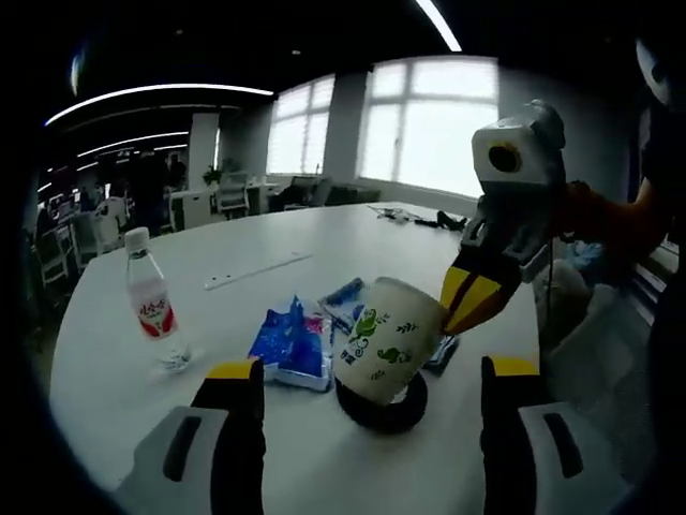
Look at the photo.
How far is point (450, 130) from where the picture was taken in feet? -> 6.7
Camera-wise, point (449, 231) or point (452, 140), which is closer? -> point (449, 231)
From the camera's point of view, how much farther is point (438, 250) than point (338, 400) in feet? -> 1.8
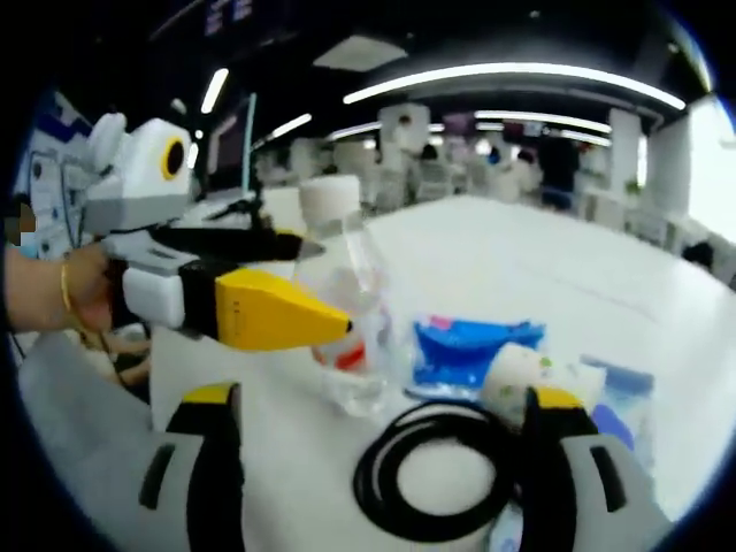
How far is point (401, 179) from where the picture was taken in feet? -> 10.4
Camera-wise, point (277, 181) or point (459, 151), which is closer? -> point (459, 151)
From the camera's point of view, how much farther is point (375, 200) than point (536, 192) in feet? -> 2.7
